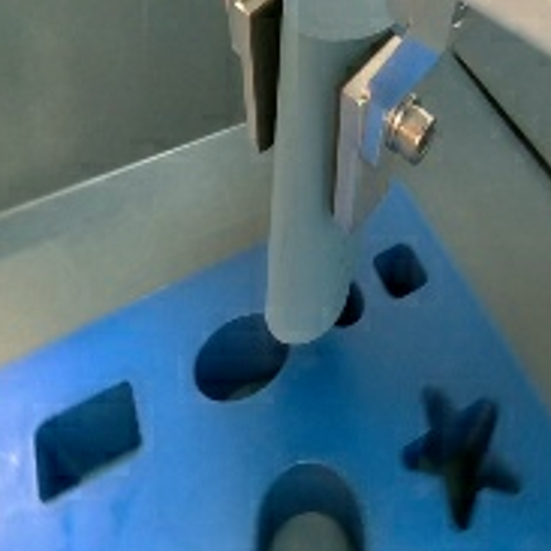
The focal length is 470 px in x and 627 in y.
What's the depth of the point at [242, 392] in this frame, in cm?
Looks like 24.7 cm.
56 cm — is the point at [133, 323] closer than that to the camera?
yes
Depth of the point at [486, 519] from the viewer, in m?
It's 0.175 m away.
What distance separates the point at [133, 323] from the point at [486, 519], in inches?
Close to 6.5 in.
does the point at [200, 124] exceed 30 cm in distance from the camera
yes
